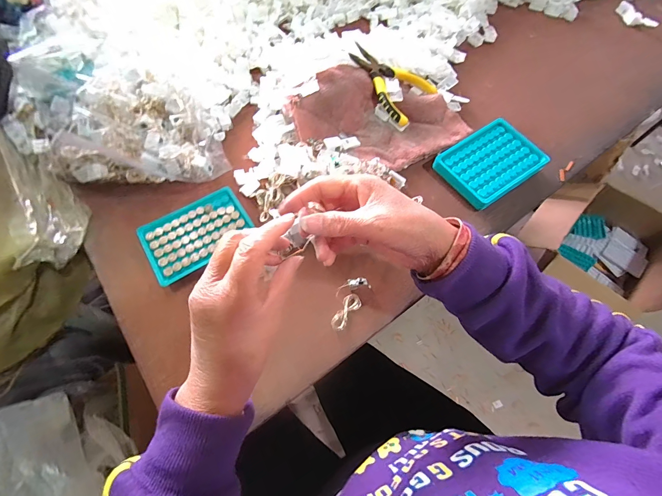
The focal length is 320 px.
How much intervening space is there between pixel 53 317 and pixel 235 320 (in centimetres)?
46.2

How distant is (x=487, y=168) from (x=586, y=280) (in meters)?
0.796

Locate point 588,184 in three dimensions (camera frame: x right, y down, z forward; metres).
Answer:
(0.884, -0.218, 1.104)

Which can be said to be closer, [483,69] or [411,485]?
[411,485]

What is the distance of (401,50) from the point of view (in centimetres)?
55.5

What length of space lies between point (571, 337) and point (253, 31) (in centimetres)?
67.0

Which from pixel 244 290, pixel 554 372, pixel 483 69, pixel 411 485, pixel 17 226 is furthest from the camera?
pixel 483 69

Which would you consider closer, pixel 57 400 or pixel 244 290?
pixel 244 290

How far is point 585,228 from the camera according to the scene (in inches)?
47.21

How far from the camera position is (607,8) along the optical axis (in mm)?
639

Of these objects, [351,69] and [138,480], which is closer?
[138,480]

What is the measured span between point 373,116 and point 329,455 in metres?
0.548

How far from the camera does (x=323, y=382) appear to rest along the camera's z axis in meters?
0.574

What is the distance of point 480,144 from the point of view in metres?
0.466

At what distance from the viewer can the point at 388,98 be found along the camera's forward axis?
0.489m

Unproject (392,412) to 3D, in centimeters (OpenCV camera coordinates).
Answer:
(10.3, 27.8, 54.2)

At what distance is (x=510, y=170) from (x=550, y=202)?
933mm

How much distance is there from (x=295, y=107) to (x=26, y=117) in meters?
0.440

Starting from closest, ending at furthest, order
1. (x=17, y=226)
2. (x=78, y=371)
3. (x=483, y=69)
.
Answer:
(x=17, y=226) → (x=483, y=69) → (x=78, y=371)

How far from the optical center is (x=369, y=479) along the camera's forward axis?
29.5 cm

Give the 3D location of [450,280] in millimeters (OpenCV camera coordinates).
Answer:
(100, 27, 269)

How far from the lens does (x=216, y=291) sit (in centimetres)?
20.4

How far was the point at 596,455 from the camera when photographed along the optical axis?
8.48 inches
